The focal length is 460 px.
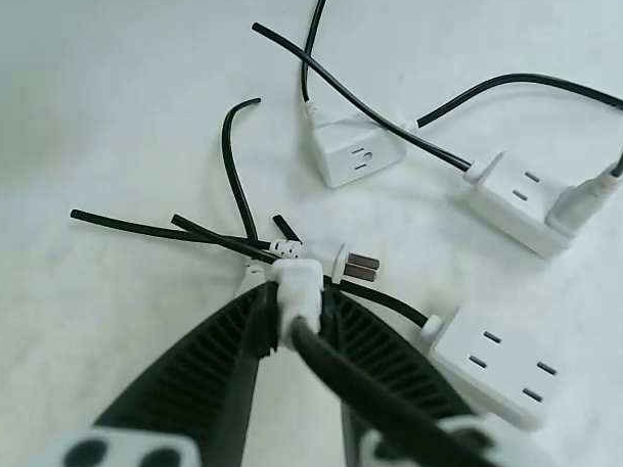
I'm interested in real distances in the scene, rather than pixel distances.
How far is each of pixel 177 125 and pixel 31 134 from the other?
0.112 meters

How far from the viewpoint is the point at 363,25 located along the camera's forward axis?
0.318 m

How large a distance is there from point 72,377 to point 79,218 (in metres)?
0.095

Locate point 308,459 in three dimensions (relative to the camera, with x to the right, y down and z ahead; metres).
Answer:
(-0.001, 0.094, 0.196)

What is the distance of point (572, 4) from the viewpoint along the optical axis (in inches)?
11.60

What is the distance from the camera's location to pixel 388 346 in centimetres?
10.5

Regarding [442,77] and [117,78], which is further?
[117,78]

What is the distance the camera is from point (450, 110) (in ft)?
0.874

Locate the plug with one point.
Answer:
[298,280]

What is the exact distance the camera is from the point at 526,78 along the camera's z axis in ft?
0.881

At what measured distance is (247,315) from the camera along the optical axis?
118 millimetres

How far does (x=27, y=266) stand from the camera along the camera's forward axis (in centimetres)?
26.9

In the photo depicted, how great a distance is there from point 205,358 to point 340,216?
15.9 cm

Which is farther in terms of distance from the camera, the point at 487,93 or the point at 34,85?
the point at 34,85

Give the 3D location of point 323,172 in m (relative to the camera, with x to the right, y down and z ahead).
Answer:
(0.007, -0.033, 0.251)

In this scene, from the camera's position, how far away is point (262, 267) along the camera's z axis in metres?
0.227

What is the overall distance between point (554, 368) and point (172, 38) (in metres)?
0.327

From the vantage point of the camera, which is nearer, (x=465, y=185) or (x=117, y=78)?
(x=465, y=185)
